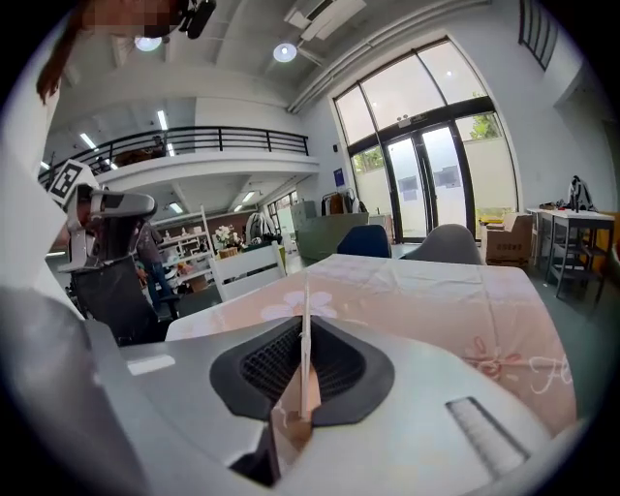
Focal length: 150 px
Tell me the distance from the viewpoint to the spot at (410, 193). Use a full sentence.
The spot at (410, 193) is at a depth of 2755 mm.

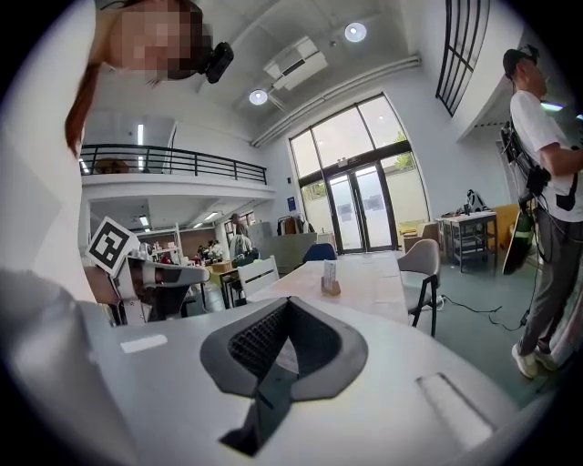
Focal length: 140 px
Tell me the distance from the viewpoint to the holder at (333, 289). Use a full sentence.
The holder at (333, 289) is at a depth of 559 mm.

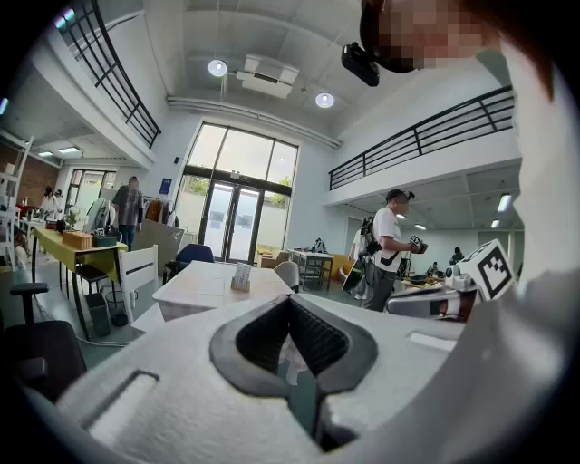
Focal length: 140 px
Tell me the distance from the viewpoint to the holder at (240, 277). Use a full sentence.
The holder at (240, 277) is at a depth of 711 mm.

